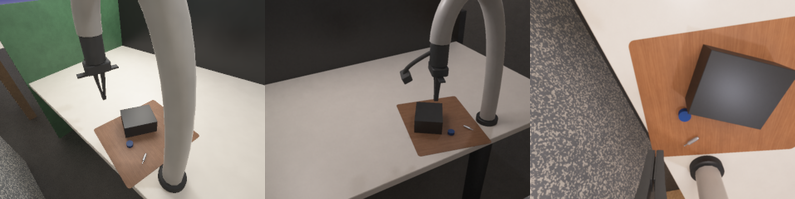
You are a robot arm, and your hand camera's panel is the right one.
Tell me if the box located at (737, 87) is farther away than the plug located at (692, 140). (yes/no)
no
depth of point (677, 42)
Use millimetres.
263
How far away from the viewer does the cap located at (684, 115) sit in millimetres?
318
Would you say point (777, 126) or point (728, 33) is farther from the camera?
point (777, 126)
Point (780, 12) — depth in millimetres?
236
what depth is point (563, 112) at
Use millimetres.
516
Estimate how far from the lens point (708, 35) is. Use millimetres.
255
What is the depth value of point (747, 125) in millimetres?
264
